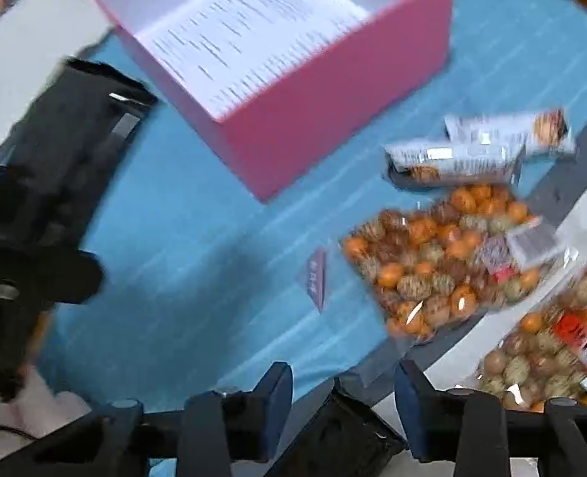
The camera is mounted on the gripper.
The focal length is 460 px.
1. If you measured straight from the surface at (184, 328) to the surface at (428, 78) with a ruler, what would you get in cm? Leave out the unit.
27.9
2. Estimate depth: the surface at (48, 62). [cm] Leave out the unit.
53.6
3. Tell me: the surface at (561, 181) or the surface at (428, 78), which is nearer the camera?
surface at (561, 181)
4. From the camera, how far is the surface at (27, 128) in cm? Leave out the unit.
15.3
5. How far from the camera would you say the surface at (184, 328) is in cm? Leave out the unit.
32.7
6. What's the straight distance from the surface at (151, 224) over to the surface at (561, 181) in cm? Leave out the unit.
32.4
